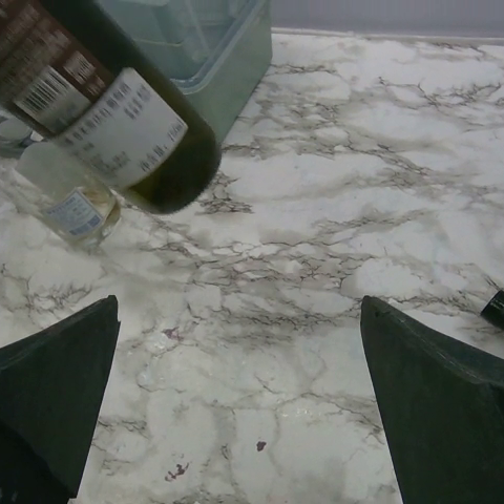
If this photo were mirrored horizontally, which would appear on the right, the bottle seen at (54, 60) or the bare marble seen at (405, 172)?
The bottle
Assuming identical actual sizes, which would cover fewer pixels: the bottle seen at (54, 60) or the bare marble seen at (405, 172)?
The bare marble
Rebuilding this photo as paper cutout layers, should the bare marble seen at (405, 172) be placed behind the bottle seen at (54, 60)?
Yes
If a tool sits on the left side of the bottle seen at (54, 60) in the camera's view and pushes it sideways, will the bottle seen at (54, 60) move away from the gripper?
No
